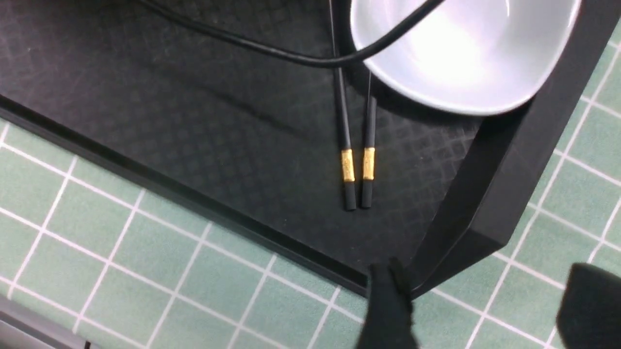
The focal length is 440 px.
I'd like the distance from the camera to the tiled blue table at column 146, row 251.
About 11.5 inches
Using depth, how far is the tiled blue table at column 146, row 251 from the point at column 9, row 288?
About 3.7 inches
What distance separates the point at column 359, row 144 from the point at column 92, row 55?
About 7.2 inches
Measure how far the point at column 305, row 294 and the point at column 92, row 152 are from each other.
About 6.6 inches
